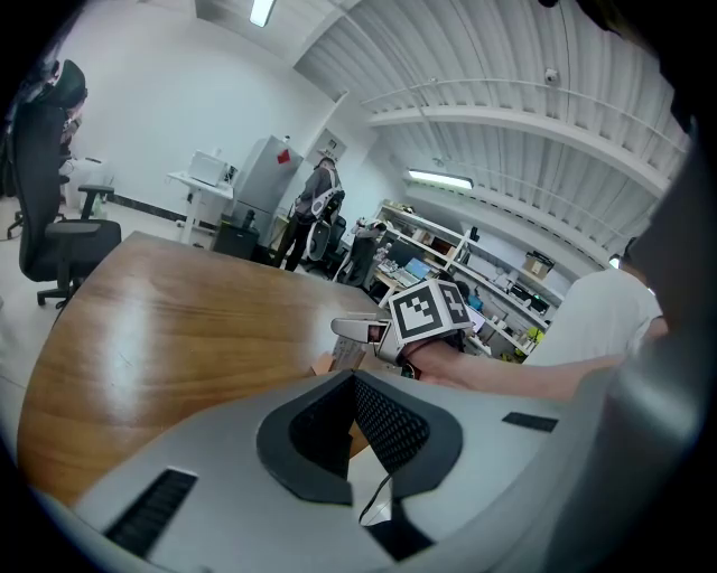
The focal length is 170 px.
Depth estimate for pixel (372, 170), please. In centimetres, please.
Roughly 301.4 cm from the viewpoint.

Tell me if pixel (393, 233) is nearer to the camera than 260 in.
yes

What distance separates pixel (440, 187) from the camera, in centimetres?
Somewhere near 321.0 cm.

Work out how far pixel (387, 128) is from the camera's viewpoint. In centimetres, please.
Maybe 231.5 cm.

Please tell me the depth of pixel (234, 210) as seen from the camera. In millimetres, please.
The camera is 1607 mm from pixel (234, 210).

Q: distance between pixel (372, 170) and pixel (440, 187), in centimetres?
approx 155.6 cm

